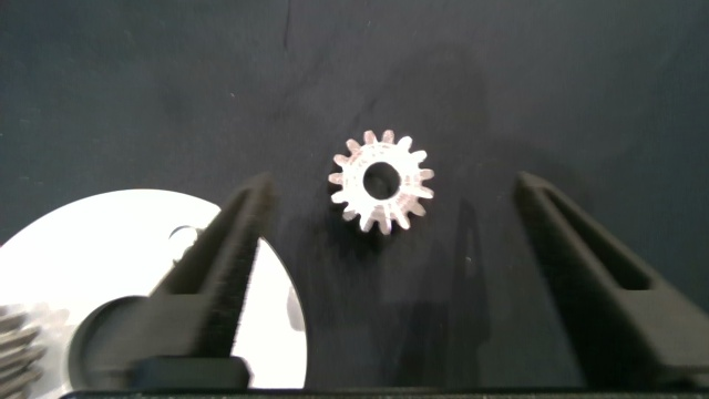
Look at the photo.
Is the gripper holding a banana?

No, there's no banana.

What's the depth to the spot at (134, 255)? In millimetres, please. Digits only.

146

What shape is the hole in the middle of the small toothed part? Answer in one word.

Round

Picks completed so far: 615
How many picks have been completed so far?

615 picks have been completed so far.

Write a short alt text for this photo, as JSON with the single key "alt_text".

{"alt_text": "A small toothed metal part on a dark surface between two blurry dark gripper fingers, with a white rounded object at the lower left"}

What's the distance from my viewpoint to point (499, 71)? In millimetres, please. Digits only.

177

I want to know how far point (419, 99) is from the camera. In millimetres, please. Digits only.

171

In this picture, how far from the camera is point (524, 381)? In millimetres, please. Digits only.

161

